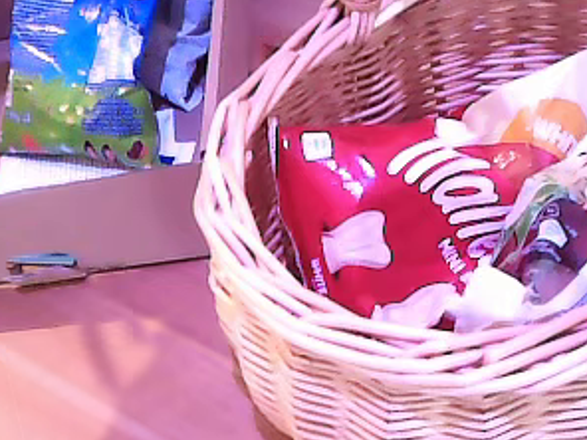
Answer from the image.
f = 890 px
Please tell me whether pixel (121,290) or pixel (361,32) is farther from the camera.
It would be pixel (121,290).

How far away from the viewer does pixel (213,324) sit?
Approximately 41.0 centimeters.

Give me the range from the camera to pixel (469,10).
Roughly 37.3 centimeters.

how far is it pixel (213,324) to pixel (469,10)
I get 17.2 centimeters.

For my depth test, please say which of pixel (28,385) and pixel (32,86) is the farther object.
That's pixel (32,86).

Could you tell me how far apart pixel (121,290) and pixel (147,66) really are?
approx 13.6 centimeters

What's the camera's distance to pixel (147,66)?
Depth: 50.2 centimeters.

